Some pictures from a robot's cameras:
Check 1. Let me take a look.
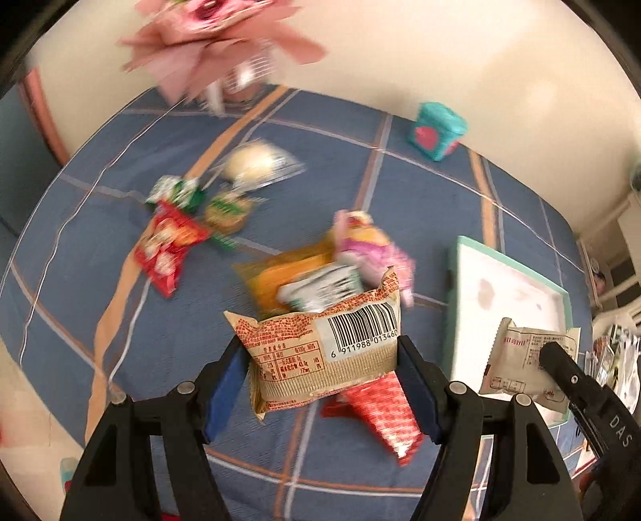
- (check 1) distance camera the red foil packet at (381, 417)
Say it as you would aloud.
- Seventeen centimetres.
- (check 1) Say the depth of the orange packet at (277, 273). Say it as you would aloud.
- Twenty centimetres.
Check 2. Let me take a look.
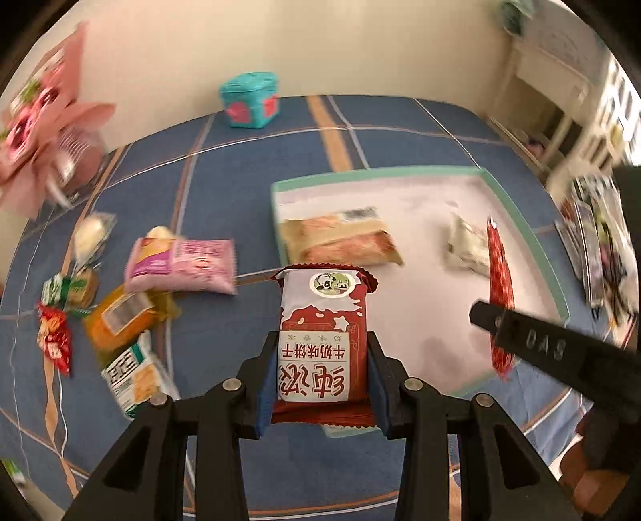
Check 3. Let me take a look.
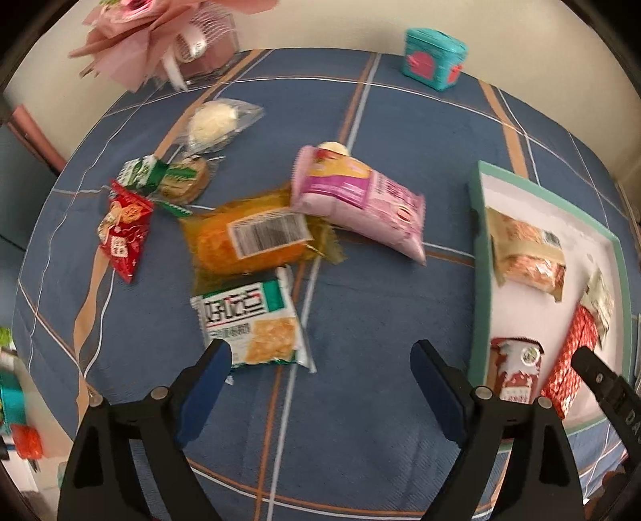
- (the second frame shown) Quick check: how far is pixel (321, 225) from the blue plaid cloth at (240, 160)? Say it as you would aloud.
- Nineteen centimetres.
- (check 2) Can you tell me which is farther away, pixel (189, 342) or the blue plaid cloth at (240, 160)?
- The blue plaid cloth at (240, 160).
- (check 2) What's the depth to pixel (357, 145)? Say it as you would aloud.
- Thirty-one centimetres.
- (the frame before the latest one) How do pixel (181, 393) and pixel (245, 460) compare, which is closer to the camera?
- Pixel (245, 460).
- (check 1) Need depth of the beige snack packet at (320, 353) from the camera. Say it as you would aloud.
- Eleven centimetres.
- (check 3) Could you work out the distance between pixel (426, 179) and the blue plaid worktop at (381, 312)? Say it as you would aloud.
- Thirteen centimetres.
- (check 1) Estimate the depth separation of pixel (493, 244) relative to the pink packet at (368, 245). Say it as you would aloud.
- Ten centimetres.
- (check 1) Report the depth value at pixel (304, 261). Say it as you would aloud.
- Twenty-one centimetres.
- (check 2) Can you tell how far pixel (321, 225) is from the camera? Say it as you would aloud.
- Nineteen centimetres.
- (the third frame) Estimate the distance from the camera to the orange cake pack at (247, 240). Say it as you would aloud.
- Fourteen centimetres.
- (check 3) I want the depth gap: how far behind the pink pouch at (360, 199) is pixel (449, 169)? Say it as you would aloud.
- Six centimetres.
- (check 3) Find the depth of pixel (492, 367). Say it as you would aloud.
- Thirteen centimetres.
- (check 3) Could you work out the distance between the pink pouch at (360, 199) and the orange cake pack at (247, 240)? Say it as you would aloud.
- Seven centimetres.
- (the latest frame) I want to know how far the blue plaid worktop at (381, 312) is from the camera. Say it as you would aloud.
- Sixteen centimetres.
